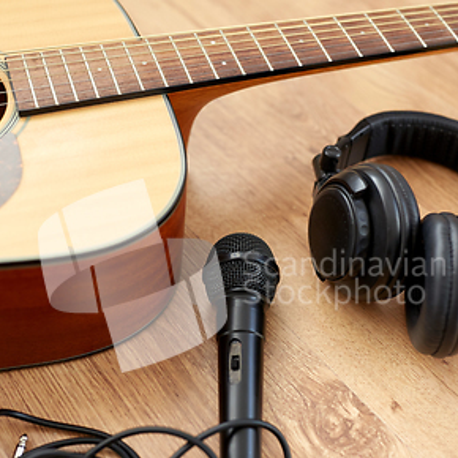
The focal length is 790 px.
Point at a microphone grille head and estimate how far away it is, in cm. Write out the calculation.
Pixel: (247, 266)
Edges: (221, 239), (275, 294)
Span in pixels = √((275 - 221)² + (294 - 239)²) = 77 px
Physical span ≈ 5.4 cm
Depth = focal length × physical span / span in pixels = 790 × 5.4 / 77 = 55.4 cm
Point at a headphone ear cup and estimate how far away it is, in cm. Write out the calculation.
Pixel: (444, 286)
Edges: (436, 357), (450, 213)
Span in pixels = √((450 - 436)² + (357 - 213)²) = 145 px
Physical span ≈ 9.1 cm
Depth = focal length × physical span / span in pixels = 790 × 9.1 / 145 = 49.6 cm
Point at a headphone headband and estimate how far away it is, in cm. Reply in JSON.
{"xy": [446, 153], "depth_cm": 67.5}
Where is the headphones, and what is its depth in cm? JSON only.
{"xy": [414, 245], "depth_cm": 52.6}
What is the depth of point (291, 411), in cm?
56.0
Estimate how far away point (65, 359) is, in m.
0.58
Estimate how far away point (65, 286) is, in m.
0.52
